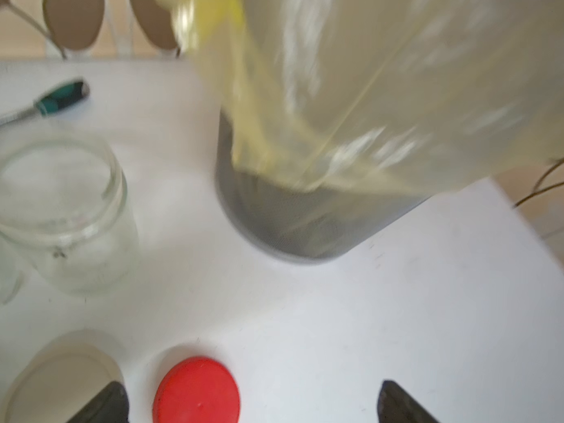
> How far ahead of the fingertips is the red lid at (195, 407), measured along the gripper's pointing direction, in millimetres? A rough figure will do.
76 mm
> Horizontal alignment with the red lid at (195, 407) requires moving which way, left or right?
left
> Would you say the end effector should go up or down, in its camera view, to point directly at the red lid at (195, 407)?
down
